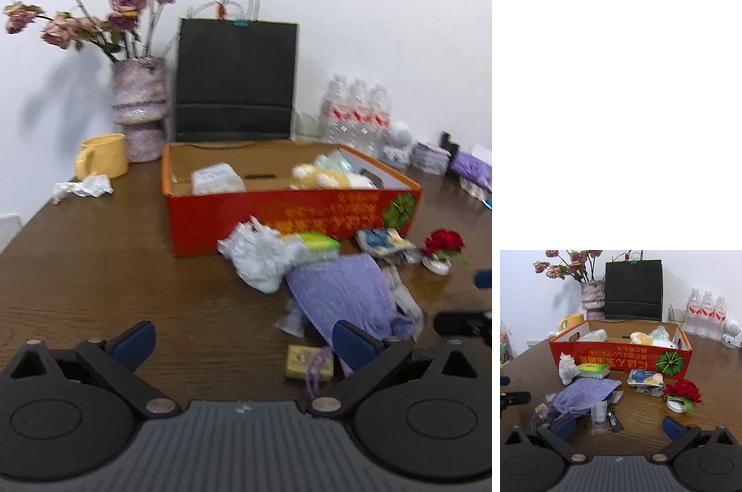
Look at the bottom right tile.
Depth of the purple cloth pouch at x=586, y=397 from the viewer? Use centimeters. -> around 21.4cm
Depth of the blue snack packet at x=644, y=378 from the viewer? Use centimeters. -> around 26.3cm
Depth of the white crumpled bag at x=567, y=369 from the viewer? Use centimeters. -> around 25.5cm
